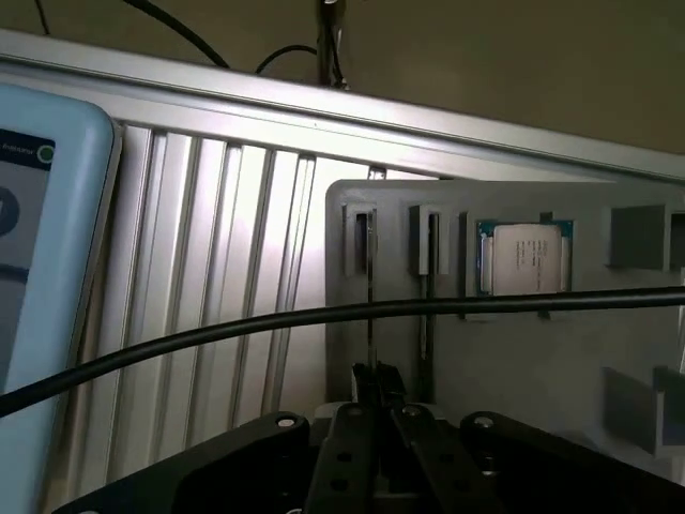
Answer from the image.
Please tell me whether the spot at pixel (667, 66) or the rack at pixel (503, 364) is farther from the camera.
The spot at pixel (667, 66)
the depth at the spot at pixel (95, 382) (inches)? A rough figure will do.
~9 in
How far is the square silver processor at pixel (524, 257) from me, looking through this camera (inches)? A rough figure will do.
~9 in
